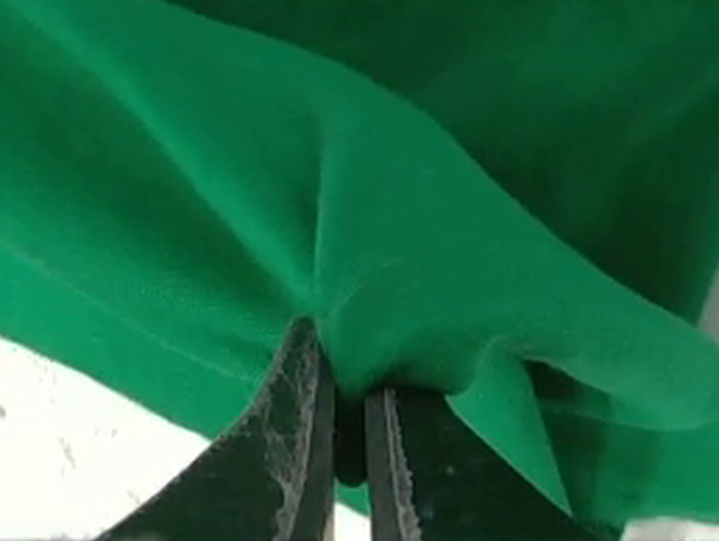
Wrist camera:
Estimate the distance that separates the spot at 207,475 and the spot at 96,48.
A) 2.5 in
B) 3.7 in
B
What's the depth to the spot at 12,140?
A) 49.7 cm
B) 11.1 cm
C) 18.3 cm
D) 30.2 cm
C
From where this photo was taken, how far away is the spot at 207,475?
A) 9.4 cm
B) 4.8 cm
A
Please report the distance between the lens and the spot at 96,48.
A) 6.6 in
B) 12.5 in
A
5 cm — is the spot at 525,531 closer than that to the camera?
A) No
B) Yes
A
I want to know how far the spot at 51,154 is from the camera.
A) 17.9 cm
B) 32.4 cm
A
